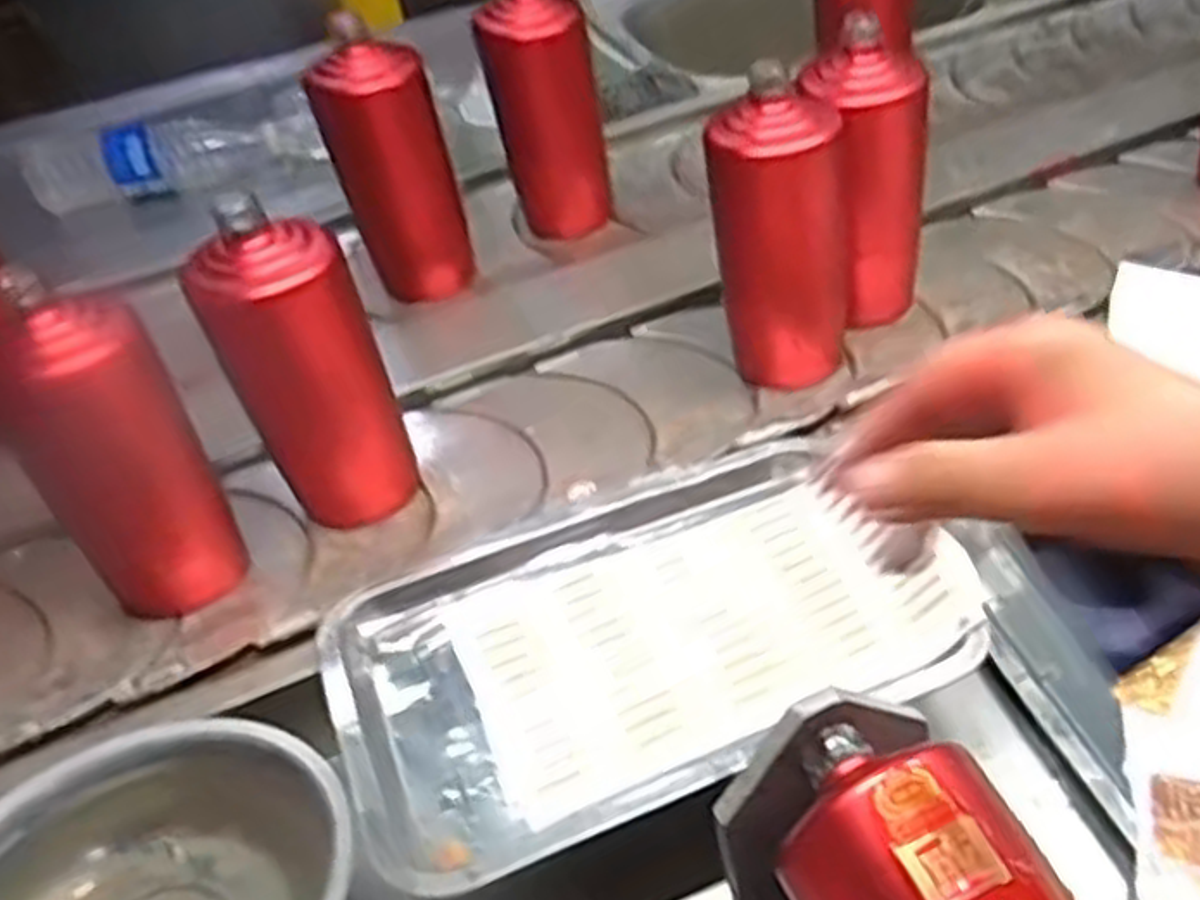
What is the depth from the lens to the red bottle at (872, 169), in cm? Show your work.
Edge pixels: (846, 15), (905, 315)
Real size across the line of sight ≈ 20.7 cm
Apparent size = √((905 - 846)² + (315 - 15)²) = 306 px
Focal length ≈ 1120 px
Distance from the camera = focal length × real size / apparent size = 1120 × 20.7 / 306 = 75.8 cm
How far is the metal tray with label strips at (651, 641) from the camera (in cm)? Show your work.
Edge pixels: (354, 812), (962, 546)
Real size across the line of sight ≈ 33.5 cm
Apparent size = √((962 - 354)² + (812 - 546)²) = 664 px
Distance from the camera = focal length × real size / apparent size = 1120 × 33.5 / 664 = 56.5 cm
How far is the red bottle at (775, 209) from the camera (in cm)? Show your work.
Edge pixels: (768, 64), (785, 393)
Real size across the line of sight ≈ 21.6 cm
Apparent size = √((785 - 768)² + (393 - 64)²) = 329 px
Distance from the camera = focal length × real size / apparent size = 1120 × 21.6 / 329 = 73.5 cm
